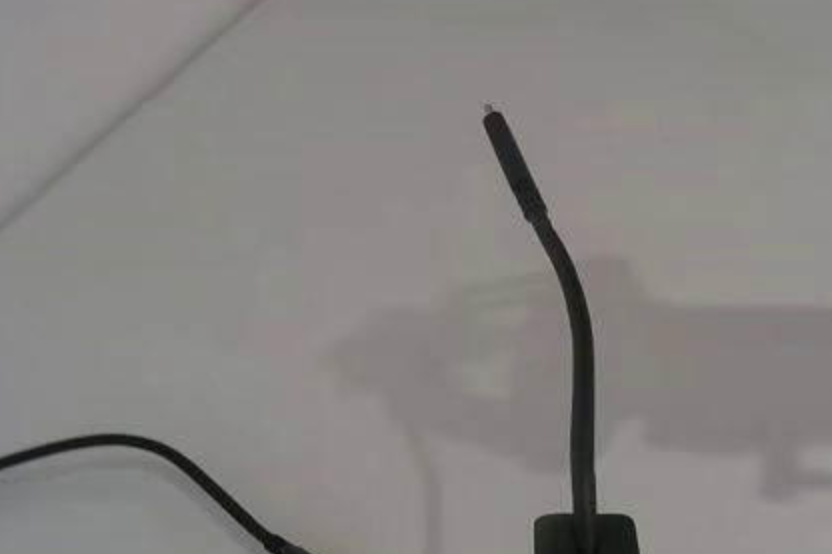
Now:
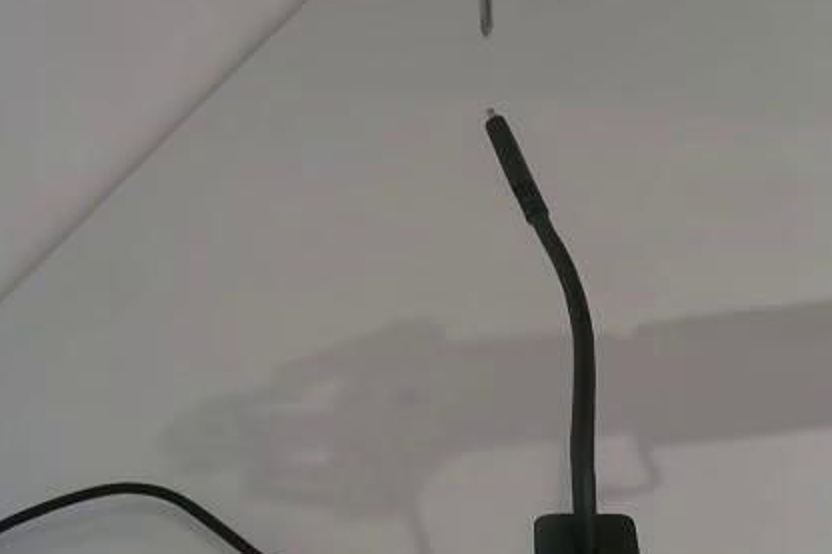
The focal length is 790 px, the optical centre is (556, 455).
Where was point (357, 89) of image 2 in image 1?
[400, 25]
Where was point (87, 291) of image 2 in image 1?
[97, 222]
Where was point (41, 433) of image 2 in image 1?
[36, 372]
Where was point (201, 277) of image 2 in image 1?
[218, 216]
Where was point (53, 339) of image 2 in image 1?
[57, 271]
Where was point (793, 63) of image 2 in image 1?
out of view
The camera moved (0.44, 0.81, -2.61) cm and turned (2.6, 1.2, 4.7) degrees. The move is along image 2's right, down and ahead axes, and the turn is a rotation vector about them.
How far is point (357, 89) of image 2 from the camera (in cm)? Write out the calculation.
In image 1: (400, 25)
Lens distortion: small
Without the rotation = (400, 25) rotated by (-2.6, -1.2, -4.7) degrees = (354, 83)
Shift in y = 83 - 89 = -6 px, too small to triangulate
Estimated depth ≈ 53.5 cm
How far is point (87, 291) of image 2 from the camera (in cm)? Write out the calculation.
In image 1: (97, 222)
Lens distortion: small
Without the rotation = (97, 222) rotated by (-2.6, -1.2, -4.7) degrees = (64, 297)
Shift in x = 64 - 87 = -23 px
Pixels from centre = 64 - 556 = -492 px
Depth = (focal length · move right - pixels from centre · move ahead) / shift = (790 · 0.44 - (-492) · (-2.61)) / (-23) = (347.6 - 1284.12) / (-23) = -936.52 / (-23) = 40.7 cm
